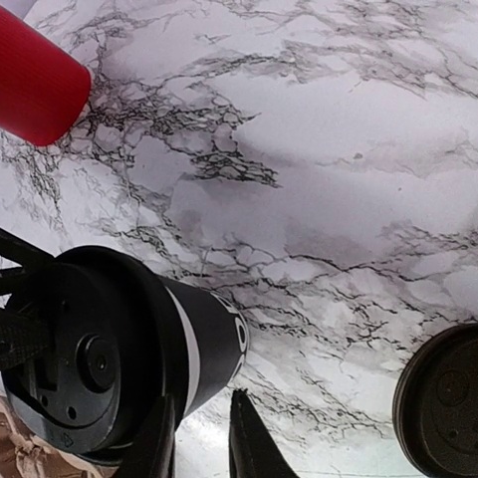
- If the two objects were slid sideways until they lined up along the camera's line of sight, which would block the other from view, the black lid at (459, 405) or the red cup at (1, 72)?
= the black lid
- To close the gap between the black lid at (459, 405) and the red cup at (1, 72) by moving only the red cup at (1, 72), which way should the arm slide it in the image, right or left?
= right
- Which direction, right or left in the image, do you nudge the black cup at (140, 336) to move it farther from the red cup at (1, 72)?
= right
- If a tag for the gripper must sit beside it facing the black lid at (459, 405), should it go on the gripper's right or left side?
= right
